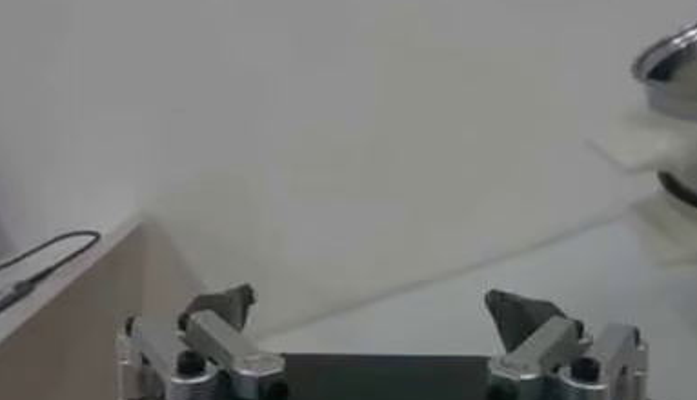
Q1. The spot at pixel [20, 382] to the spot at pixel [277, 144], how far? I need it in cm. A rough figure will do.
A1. 47

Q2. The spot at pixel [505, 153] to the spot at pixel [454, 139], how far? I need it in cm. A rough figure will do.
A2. 6

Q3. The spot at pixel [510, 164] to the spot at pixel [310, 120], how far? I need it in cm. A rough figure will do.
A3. 23

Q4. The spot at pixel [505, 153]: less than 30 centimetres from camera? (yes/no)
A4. no

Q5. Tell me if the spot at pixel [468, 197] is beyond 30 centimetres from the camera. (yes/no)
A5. yes

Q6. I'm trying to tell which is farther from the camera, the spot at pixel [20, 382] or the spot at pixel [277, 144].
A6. spot at pixel [20, 382]

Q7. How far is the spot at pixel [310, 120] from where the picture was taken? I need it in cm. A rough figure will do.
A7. 67

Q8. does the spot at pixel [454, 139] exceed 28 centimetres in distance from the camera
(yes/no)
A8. yes

